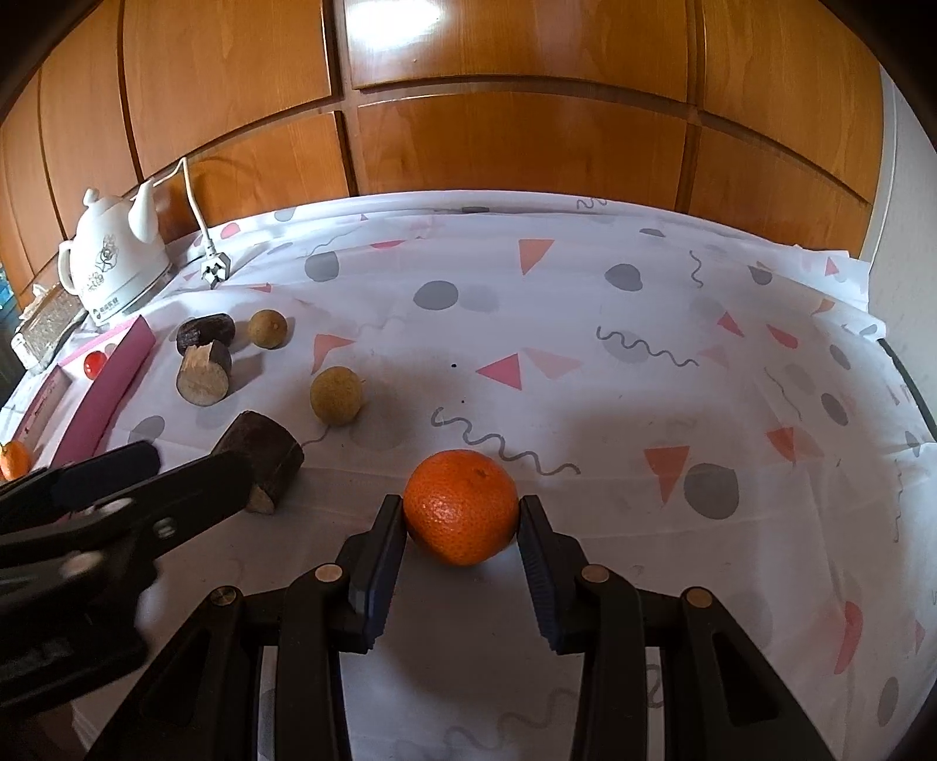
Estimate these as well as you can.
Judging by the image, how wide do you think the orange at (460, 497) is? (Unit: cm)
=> Approx. 3.7 cm.
